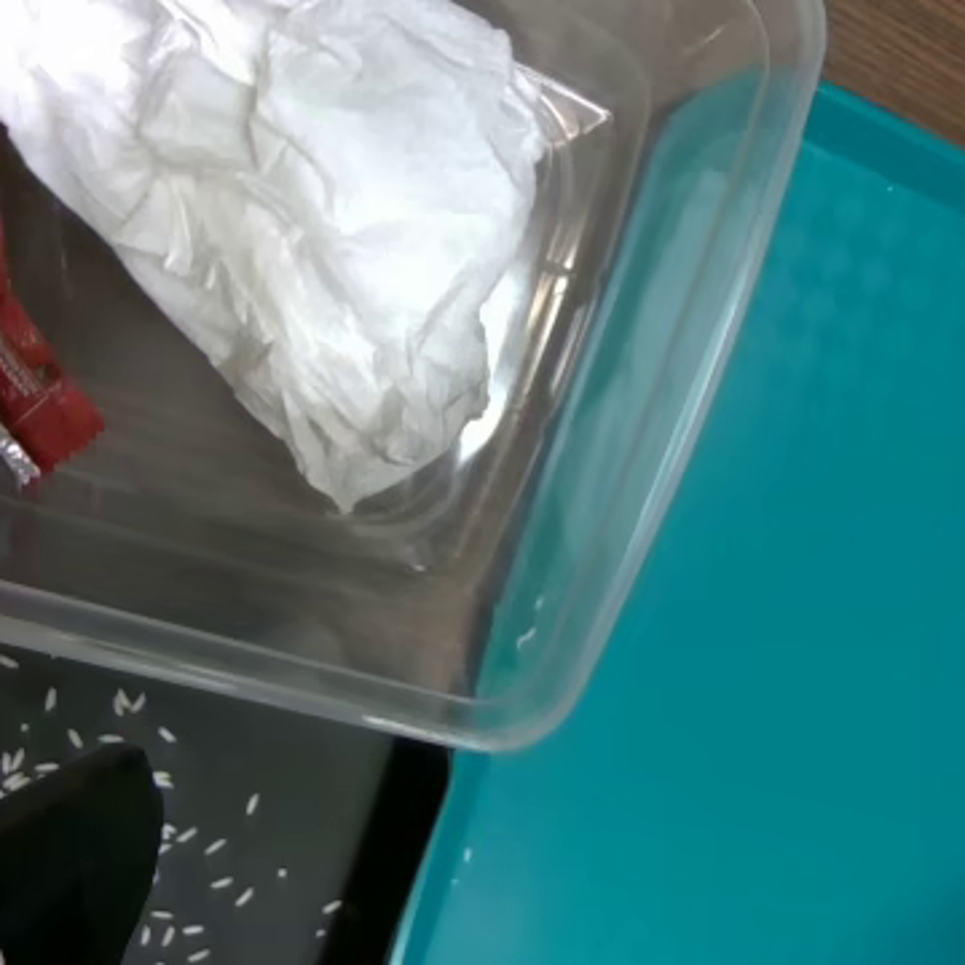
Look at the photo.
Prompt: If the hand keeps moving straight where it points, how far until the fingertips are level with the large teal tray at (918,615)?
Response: Approx. 215mm

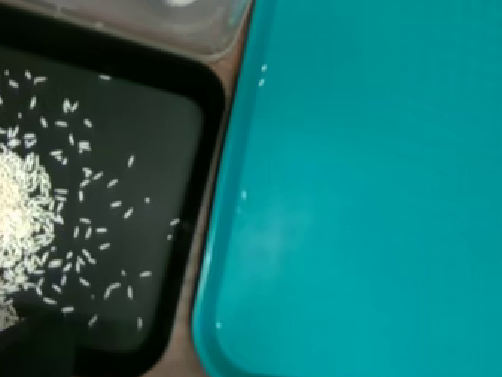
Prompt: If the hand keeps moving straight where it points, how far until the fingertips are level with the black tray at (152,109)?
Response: Approx. 235mm

